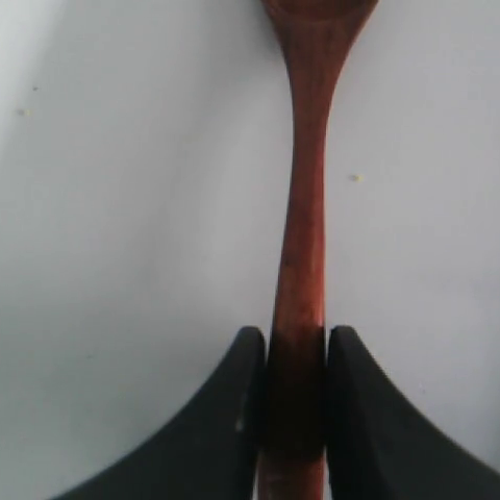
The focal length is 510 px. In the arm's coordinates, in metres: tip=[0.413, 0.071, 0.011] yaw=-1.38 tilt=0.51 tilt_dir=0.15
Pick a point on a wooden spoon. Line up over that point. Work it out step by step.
Wooden spoon: pixel (303, 230)
Spot straight below the gripper: (296, 364)
Offset right in the image ≈ 0.001 m
Offset up in the image ≈ 0.030 m
Image right, in the arm's axes = (cos(yaw), sin(yaw)) = (cos(-1.38), sin(-1.38)) = (0.190, -0.982)
Image up, in the arm's axes = (-sin(yaw), cos(yaw)) = (0.982, 0.190)
Move = offset right × image right + offset up × image up = 0.001 × (0.190, -0.982) + 0.030 × (0.982, 0.190) = (0.030, 0.005) m
Target = tip + move = (0.413, 0.071) + (0.030, 0.005) = (0.443, 0.076) m
Distance to move = √(0.030² + 0.005²) = 0.030 m
Lined up before the move (within 0.02 m)? 0.030 ≥ 0.02, so no
